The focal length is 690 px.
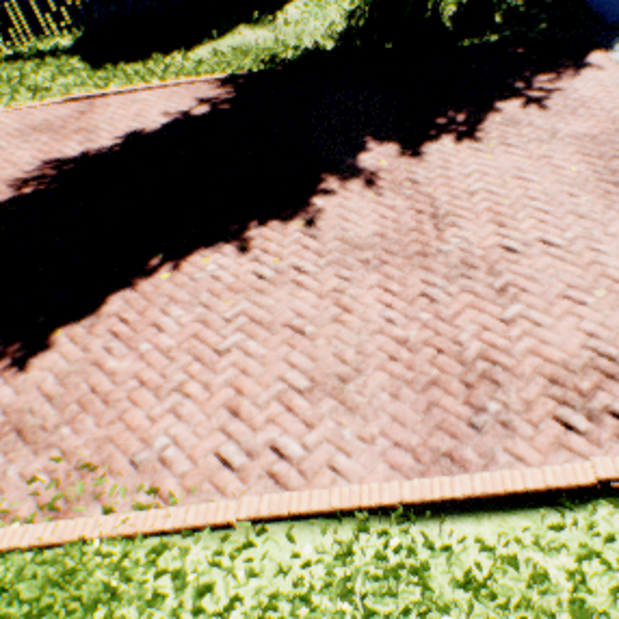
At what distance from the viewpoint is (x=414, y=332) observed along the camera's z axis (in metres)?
6.32

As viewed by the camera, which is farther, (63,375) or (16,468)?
(63,375)

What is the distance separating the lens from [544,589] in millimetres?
4218

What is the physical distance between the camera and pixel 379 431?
17.9ft

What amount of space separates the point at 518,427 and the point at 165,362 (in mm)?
3239

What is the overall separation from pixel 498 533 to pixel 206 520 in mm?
2010

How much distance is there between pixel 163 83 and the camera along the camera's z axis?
13.4 m

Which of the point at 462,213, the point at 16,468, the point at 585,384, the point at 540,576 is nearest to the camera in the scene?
the point at 540,576

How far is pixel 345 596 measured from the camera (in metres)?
4.40

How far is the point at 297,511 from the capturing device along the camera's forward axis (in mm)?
4949

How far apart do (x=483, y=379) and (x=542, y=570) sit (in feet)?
5.65

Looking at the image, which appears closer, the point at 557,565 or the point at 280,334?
the point at 557,565

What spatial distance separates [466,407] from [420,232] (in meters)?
2.75

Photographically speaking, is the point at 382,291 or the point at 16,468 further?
the point at 382,291

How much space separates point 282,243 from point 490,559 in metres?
4.46

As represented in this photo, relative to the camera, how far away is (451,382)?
5.73 meters

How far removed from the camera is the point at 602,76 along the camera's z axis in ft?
34.2

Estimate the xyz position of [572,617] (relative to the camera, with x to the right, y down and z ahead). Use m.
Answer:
(1.59, 1.83, 4.08)

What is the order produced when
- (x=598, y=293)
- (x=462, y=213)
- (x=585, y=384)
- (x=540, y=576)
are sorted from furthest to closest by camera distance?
(x=462, y=213) > (x=598, y=293) > (x=585, y=384) > (x=540, y=576)

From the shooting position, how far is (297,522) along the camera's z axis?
499 cm

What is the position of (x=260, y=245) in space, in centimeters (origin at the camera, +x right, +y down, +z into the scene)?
(-50, -75, 801)

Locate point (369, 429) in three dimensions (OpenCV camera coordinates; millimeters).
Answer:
(504, 928, 5486)

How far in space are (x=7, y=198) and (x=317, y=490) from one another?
738 cm
